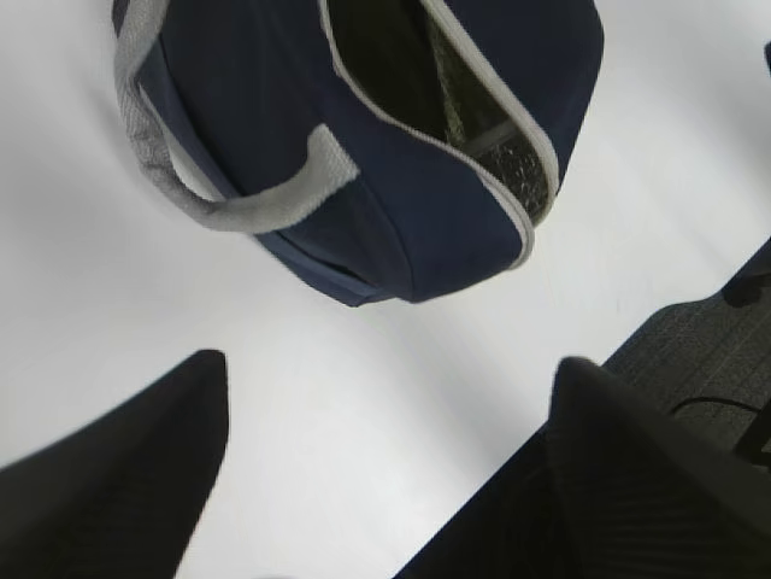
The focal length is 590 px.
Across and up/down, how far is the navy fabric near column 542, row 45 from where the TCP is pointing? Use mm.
Right 62 mm / up 71 mm
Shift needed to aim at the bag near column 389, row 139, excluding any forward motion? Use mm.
Left 2 mm / up 43 mm
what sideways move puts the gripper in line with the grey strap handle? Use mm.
Left 43 mm
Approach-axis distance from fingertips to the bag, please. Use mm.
Roughly 98 mm
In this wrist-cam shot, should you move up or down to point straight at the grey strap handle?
Up
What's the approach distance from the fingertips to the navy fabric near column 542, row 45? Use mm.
Roughly 165 mm
